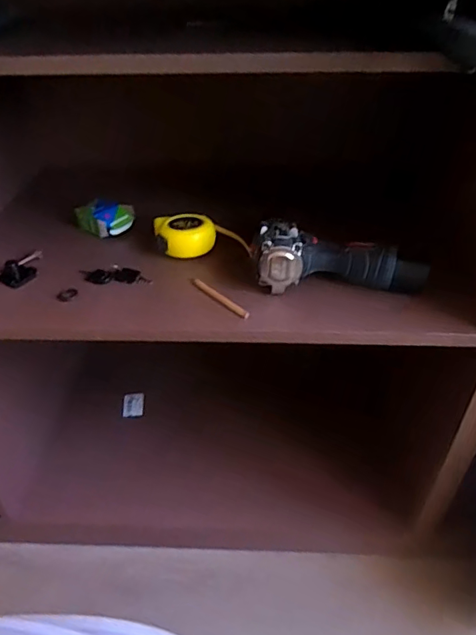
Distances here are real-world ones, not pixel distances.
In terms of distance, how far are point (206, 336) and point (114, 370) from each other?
1.716 ft

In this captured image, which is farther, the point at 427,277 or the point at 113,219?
the point at 113,219

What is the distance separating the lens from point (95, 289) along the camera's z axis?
611 millimetres

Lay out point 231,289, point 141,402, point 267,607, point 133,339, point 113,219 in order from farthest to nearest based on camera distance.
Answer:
point 141,402 → point 267,607 → point 113,219 → point 231,289 → point 133,339

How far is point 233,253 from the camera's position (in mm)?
661

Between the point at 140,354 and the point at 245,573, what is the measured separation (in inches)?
18.57

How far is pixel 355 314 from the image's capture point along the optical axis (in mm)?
598

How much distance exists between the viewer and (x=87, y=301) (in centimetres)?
59.4

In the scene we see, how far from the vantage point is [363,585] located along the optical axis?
81.6 cm

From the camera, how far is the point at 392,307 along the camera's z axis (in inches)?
23.12

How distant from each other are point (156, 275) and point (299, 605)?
60.3cm

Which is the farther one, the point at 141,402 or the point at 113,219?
the point at 141,402

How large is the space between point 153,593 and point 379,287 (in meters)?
0.59

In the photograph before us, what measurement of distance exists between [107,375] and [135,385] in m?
0.07

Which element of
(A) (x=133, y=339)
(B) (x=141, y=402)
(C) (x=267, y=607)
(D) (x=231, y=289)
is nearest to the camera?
(A) (x=133, y=339)

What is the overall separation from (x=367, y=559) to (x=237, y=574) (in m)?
0.23

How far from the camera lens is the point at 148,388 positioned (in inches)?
40.37

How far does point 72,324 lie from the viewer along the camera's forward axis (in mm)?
560

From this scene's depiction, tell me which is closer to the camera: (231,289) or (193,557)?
(231,289)

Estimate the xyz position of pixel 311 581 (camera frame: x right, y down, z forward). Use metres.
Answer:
(0.125, 0.451, 0.826)

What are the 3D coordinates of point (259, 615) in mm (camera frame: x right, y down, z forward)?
(36, 491, 799)

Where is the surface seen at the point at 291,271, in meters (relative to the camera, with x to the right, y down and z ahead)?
(0.063, -0.054, 0.572)

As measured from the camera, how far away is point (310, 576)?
83.1cm
